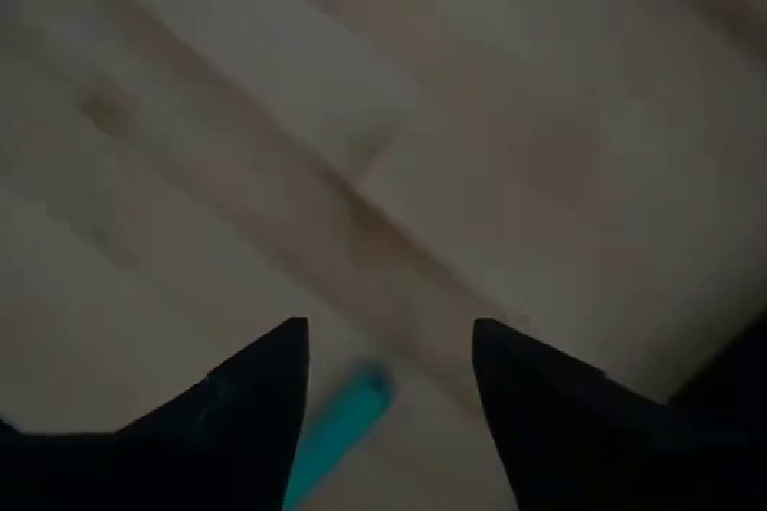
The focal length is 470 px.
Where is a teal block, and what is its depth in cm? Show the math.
Location: (337, 431)
Edges: (312, 419), (347, 451)
Apparent size = sqrt((347 - 312)^2 + (451 - 419)^2) = 47 px
True size: about 2.2 cm
Depth = focal length * true size / apparent size = 470 * 2.2 / 47 = 22.0 cm
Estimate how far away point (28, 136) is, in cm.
21.1
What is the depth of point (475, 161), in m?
0.195
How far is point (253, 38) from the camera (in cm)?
19.4
